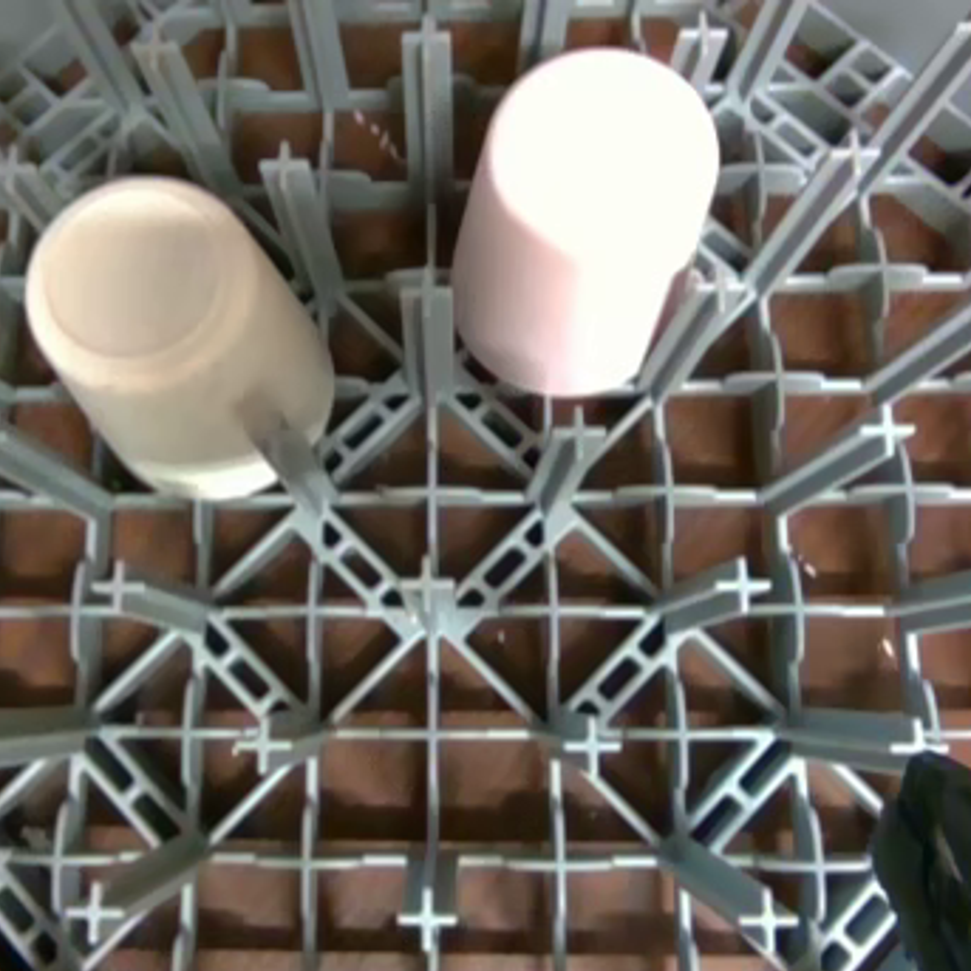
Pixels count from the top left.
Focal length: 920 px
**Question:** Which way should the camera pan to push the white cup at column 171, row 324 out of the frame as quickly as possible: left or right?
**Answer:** right

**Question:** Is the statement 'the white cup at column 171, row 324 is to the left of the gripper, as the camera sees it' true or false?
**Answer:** true

